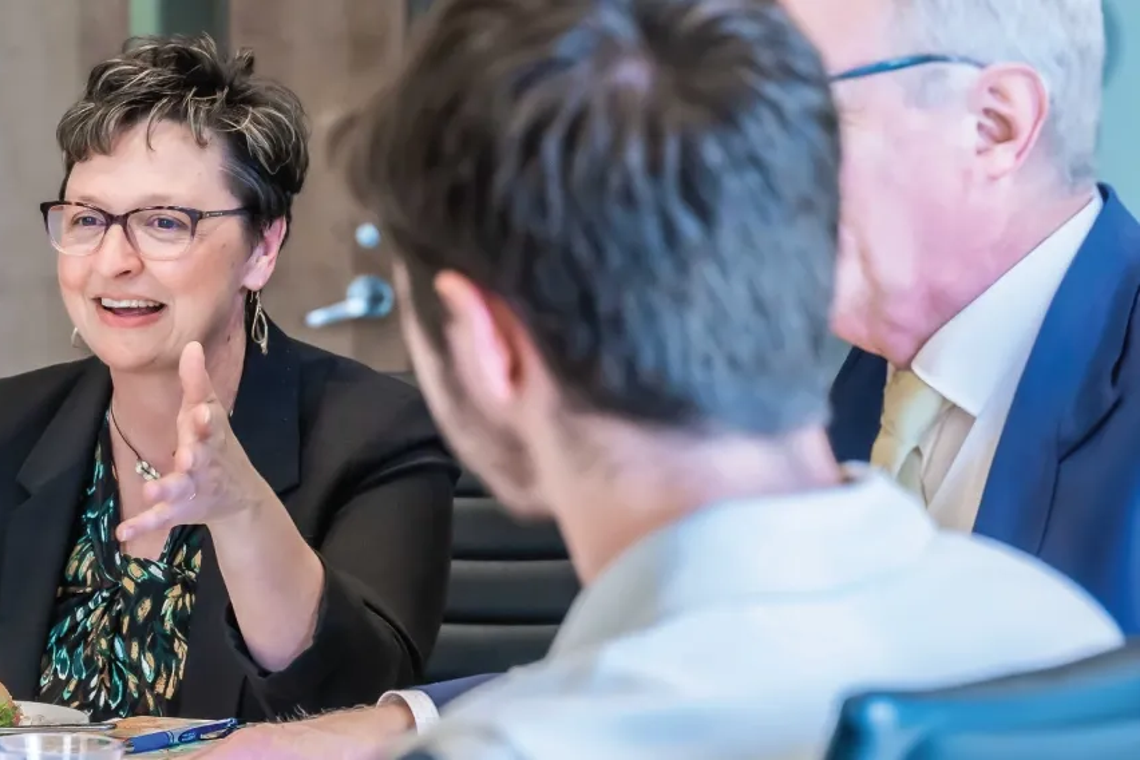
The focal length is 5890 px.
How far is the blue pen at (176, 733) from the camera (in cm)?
345.1
